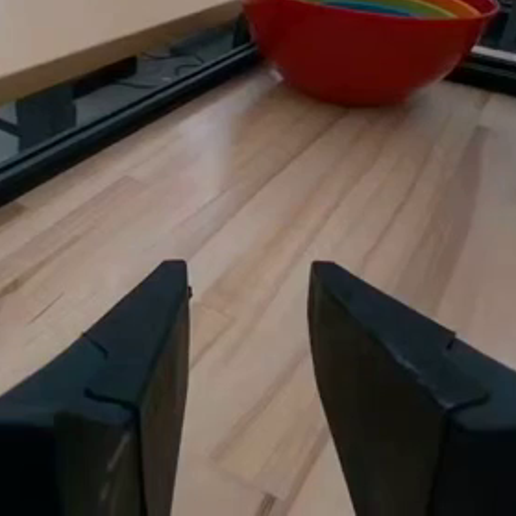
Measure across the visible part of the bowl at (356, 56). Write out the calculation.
Physical size ≈ 21.4 cm
Opposite edges: (250, 26), (475, 42)
Size in the image = √((475 - 250)² + (42 - 26)²) = 226 px
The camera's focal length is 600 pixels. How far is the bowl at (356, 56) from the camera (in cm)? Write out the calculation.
Distance from the camera = focal length · physical size / size in the image = 600 · 21.4 / 226 = 56.8 cm
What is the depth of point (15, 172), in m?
0.414
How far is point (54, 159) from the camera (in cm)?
44.4
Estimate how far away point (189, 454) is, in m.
0.252
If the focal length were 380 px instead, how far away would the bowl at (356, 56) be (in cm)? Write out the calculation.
Distance from the camera = focal length · physical size / size in the image = 380 · 21.4 / 226 = 36.0 cm
